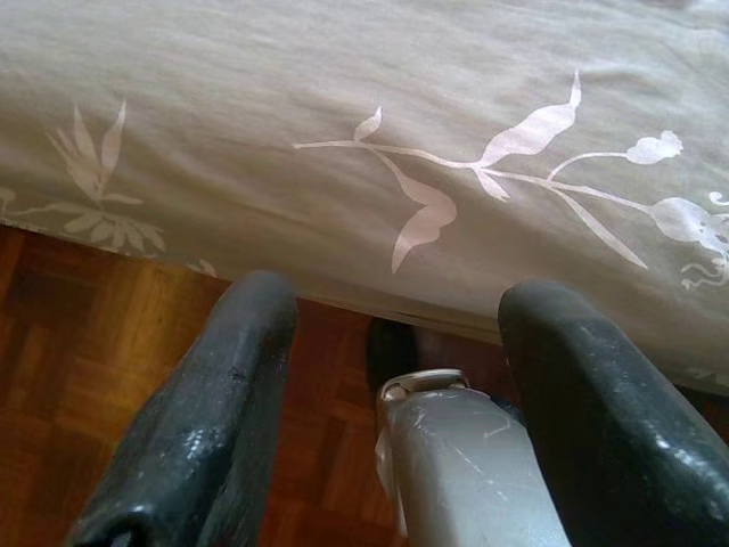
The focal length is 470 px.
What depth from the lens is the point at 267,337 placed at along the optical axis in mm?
74

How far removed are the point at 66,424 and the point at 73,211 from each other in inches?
21.30

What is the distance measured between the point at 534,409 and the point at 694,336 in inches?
8.59

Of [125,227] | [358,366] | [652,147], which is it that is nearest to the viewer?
[652,147]

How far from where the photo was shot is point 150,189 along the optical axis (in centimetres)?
26.6

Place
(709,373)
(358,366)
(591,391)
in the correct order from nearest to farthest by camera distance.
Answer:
(591,391) → (709,373) → (358,366)

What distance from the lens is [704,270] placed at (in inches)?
8.93

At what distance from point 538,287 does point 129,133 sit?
0.239 m

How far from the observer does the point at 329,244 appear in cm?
26.5

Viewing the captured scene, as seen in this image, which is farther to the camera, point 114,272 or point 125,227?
point 114,272

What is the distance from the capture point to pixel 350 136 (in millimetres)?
235

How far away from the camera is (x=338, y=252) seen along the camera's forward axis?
268mm

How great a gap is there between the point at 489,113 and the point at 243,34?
0.135m

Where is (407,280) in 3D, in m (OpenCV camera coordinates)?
(0.025, 0.005, 0.272)

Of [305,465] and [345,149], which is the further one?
[305,465]

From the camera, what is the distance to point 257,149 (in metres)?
0.242

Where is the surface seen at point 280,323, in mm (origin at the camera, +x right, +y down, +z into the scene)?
(-15, 9, 82)

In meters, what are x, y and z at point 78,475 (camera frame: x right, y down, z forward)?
(-0.433, 0.308, 0.685)

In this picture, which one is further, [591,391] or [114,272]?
[114,272]

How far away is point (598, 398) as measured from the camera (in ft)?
0.211

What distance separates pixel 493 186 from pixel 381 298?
10.1cm

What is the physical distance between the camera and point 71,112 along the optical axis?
0.818 feet

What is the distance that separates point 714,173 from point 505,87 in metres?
0.114
